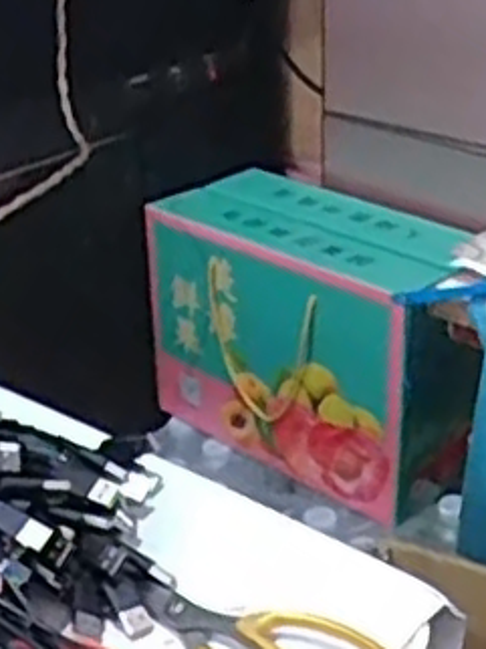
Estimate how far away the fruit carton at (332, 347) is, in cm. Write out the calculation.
Edge pixels: (325, 189), (325, 496)
Real size ≈ 30.7 cm
Apparent size = 496 - 189 = 307 px
Focal length ≈ 1140 px
Distance from the camera = focal length × real size / apparent size = 1140 × 30.7 / 307 = 114.0 cm
